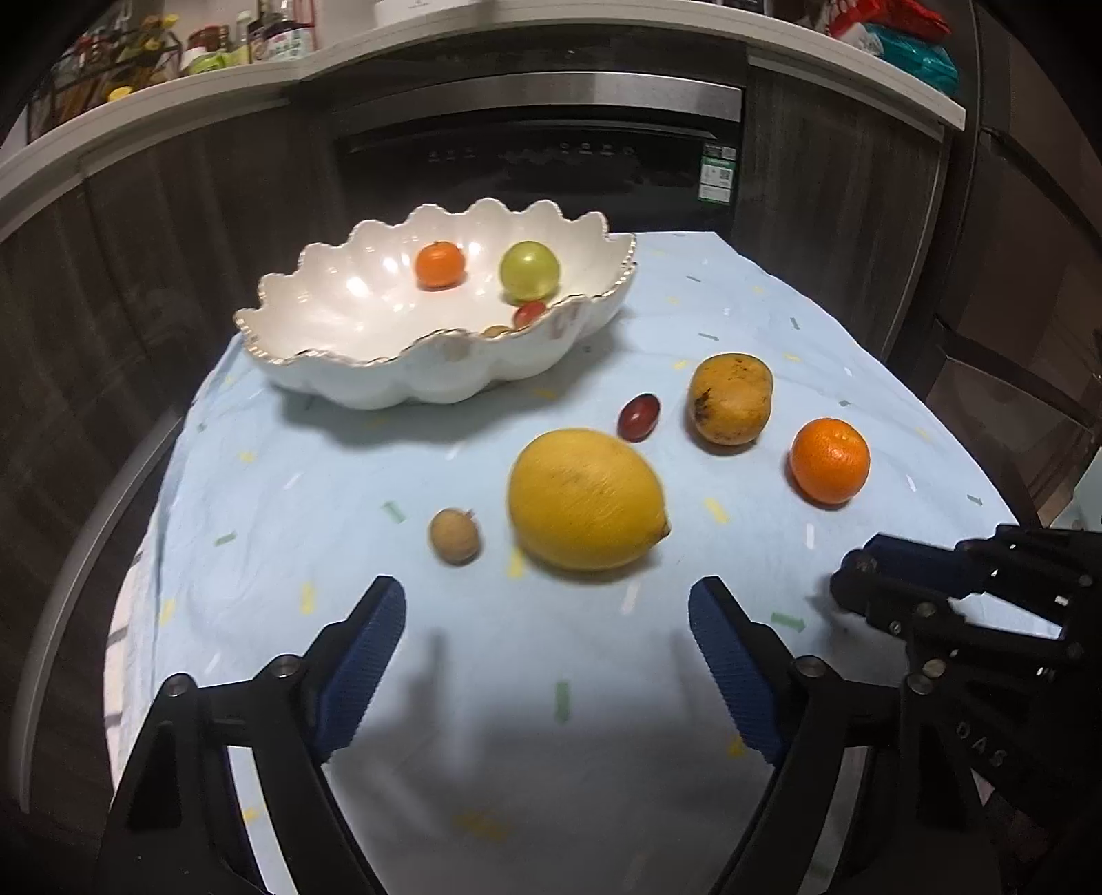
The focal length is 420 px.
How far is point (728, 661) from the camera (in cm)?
8.5
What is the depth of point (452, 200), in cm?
52.0
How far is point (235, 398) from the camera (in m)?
0.26
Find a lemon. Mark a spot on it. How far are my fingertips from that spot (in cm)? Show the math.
Where the fingertips would meet: at (544, 578), depth: about 13.1 cm
Lemon: at (586, 500), depth: about 14.1 cm
Ahead = object depth - fingertip depth = 14.1 - 13.1 = 1.0 cm
Right of the fingertips: about 1.4 cm
Down from the fingertips: about -2.4 cm
Total distance = sqrt(ahead^2 + right^2 + down^2) = sqrt(1.0^2 + 1.4^2 + (-2.4)^2) = 3.0 cm
